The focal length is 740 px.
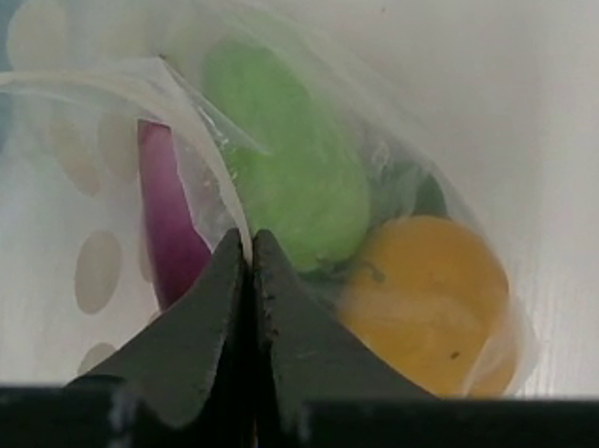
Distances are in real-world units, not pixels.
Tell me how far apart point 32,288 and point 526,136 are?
0.865 ft

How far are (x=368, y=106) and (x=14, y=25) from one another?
0.20m

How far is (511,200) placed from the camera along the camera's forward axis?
0.37 metres

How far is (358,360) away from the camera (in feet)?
0.29

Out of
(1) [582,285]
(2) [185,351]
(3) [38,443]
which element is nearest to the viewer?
(3) [38,443]

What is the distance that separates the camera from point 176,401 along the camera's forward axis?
7.2 centimetres

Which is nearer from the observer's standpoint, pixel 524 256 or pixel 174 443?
pixel 174 443

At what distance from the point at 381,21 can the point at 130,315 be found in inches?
7.76

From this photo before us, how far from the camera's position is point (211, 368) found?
8.5cm

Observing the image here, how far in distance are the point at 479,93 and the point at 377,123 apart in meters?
0.05

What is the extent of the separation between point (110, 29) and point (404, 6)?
0.15 m

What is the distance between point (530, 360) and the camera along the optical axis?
36.3cm

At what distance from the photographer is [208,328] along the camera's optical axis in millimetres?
98

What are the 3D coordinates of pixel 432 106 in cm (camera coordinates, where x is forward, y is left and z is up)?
(37.4, -6.6, 5.9)

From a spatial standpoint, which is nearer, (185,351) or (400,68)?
(185,351)

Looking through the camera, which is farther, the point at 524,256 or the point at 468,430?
the point at 524,256

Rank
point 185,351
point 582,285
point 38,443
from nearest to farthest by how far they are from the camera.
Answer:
point 38,443 < point 185,351 < point 582,285

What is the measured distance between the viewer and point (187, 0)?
0.38 m

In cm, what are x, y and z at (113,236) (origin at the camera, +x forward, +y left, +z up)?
(37.5, 9.6, -0.6)

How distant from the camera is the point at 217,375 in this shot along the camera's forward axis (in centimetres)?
8.3

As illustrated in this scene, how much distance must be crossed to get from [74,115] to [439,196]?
0.19m

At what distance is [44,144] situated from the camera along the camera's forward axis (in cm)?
38.3

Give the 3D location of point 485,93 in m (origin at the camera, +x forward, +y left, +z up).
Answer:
(0.372, -0.092, 0.065)
